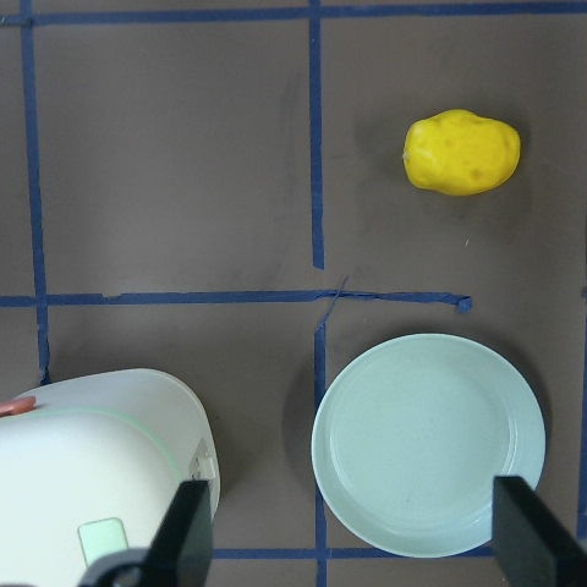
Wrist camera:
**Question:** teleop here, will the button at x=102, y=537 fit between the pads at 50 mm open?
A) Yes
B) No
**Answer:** A) Yes

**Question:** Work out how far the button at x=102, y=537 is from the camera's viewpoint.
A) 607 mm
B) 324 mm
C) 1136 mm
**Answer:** B) 324 mm

